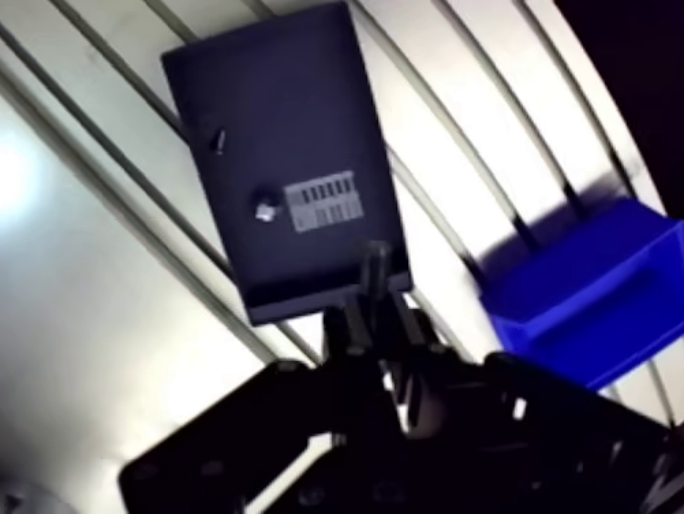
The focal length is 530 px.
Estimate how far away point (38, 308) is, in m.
0.422
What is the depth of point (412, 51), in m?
0.334
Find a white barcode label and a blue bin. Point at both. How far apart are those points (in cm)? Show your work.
White barcode label: pixel (322, 198), depth ≈ 37.4 cm
Blue bin: pixel (597, 304), depth ≈ 40.2 cm
Offset across the image ≈ 26.4 cm
Depth offset = 40.2 - 37.4 = 2.8 cm
Distance = sqrt(offset across the image^2 + depth offset^2) = sqrt(26.4^2 + 2.8^2) = 26.5 cm
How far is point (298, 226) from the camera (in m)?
0.383
